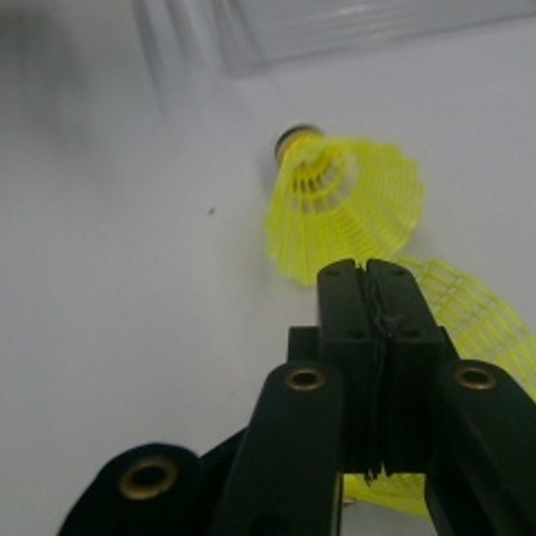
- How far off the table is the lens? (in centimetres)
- 17.9 centimeters
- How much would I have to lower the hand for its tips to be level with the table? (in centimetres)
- 8.1 centimeters
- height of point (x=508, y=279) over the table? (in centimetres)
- 0.0 centimeters
